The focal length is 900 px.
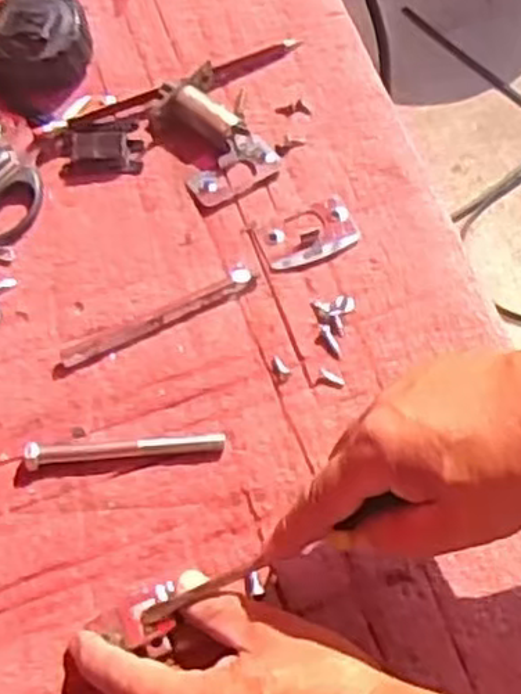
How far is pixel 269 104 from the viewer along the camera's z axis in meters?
0.57

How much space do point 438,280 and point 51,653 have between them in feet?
0.91

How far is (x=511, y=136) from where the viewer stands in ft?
4.53

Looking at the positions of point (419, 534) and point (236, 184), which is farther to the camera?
point (236, 184)

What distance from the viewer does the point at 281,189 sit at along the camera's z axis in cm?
54.1

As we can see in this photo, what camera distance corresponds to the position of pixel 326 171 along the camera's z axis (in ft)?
1.79

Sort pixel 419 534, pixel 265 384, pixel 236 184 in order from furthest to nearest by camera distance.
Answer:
pixel 236 184
pixel 265 384
pixel 419 534

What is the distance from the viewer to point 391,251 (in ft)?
1.71

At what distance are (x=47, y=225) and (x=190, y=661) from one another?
0.855 feet

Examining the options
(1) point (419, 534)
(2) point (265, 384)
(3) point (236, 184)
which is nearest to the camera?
(1) point (419, 534)

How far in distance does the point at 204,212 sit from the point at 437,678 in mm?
285

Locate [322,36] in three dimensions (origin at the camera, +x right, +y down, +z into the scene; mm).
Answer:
(41, -203, 585)

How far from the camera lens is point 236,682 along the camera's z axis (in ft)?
1.25

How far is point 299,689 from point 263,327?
20.0cm

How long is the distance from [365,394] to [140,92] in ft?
0.80

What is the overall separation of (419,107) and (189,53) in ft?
2.90

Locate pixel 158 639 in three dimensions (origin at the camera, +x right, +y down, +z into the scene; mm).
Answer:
(-47, 136, 431)

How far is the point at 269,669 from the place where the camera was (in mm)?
379

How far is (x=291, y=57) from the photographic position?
22.82 inches

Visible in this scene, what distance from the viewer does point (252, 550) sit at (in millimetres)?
451

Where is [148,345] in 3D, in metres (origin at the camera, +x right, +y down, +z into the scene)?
(-0.060, -0.001, 0.501)

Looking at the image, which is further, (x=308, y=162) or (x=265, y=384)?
(x=308, y=162)
